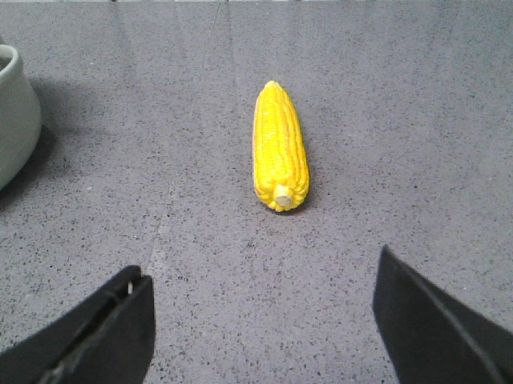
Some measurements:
Is the gripper lined up with the yellow corn cob to within 2 centimetres?
[A] Yes [B] No
[B]
How far does the hand need to go straight ahead to be even with the yellow corn cob?
[A] 14.6 centimetres [B] 22.4 centimetres
[B]
